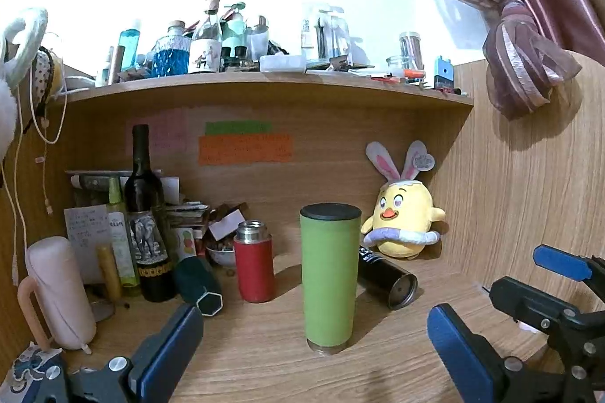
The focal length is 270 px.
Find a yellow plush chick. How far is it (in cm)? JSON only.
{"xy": [402, 220], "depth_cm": 54.8}
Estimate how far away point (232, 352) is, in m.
0.310
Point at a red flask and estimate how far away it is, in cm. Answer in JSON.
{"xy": [253, 268], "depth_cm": 40.4}
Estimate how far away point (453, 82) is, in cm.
46.9
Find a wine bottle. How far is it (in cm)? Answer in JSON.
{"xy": [146, 226], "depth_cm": 35.9}
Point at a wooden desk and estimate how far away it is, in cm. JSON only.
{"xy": [272, 394], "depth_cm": 25.0}
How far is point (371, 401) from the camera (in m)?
0.241
